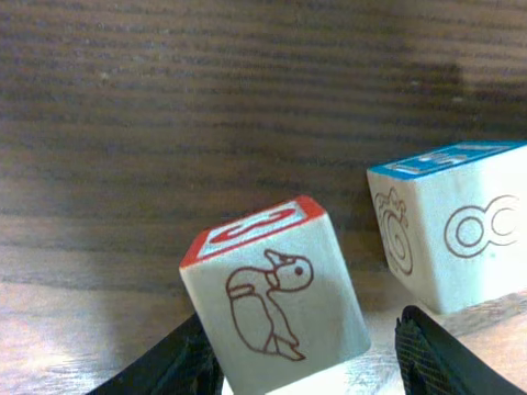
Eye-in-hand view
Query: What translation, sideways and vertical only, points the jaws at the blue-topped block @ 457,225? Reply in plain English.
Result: Just 31 mm right and 35 mm up.
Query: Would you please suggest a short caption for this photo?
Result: Illustrated toy blocks on dark wood
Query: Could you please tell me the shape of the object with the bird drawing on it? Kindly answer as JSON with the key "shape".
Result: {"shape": "cube"}
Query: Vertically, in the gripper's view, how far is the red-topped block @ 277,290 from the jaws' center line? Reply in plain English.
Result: Should be 27 mm up.
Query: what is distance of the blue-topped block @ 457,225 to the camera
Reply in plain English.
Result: Maybe 73 mm.
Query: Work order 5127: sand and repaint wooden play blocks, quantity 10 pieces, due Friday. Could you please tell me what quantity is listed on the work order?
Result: 10 pieces
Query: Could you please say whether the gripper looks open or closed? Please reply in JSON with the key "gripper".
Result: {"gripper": "open"}
